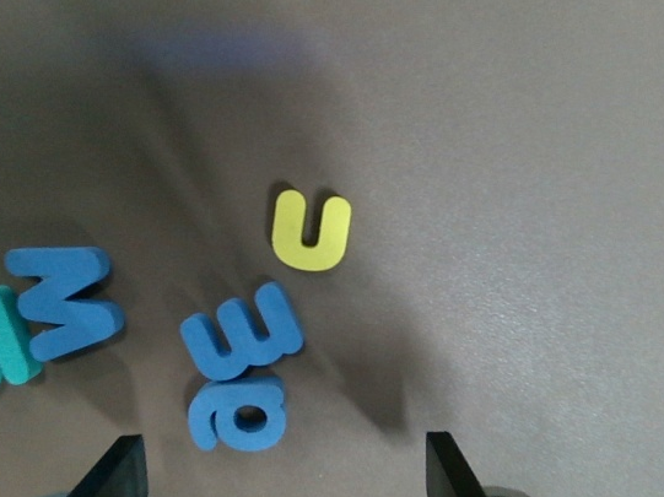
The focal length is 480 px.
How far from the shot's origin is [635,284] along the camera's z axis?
0.159 m

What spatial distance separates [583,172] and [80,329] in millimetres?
172

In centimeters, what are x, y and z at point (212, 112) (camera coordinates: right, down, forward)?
(-3.9, -4.4, 15.4)

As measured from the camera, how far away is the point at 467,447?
0.541ft

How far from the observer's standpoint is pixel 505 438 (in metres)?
0.165

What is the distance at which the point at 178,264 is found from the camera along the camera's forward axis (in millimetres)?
159

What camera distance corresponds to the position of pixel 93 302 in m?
0.154

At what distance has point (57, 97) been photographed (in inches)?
6.05

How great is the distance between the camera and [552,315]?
16.0cm

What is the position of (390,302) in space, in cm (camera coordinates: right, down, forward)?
(2.0, 1.8, 16.0)

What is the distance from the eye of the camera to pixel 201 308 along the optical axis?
161 millimetres

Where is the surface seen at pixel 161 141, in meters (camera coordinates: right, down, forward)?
(-0.056, -0.035, 0.155)

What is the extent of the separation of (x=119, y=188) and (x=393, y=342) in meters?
0.106

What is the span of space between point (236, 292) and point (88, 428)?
0.075m

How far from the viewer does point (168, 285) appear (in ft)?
0.525

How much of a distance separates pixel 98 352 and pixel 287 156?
9.5cm

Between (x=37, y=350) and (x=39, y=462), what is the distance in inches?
1.85

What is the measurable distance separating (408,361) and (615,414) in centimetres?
7.4
